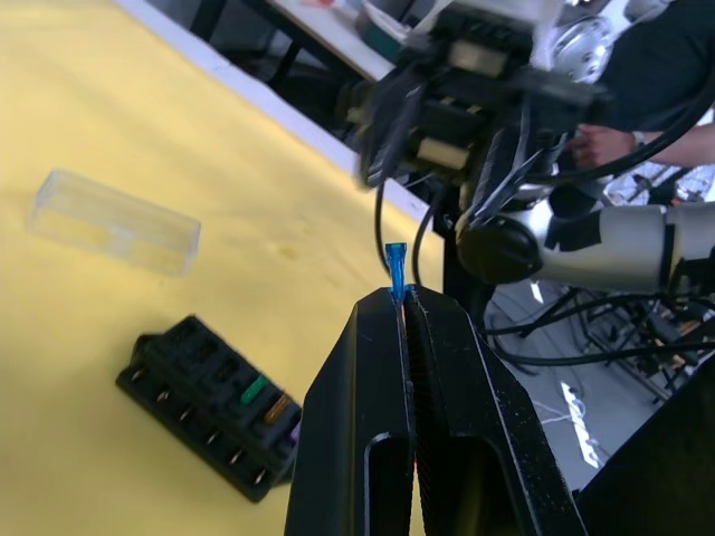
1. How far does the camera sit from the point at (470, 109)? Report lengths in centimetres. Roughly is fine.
Around 16 centimetres.
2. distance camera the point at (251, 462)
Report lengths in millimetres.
The depth is 211 millimetres.
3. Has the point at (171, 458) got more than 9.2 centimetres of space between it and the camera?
yes
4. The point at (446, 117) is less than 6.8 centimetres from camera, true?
no
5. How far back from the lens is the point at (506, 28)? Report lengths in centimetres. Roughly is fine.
Looks like 17 centimetres.
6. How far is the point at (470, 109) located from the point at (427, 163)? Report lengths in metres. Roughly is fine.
Roughly 0.03 metres.
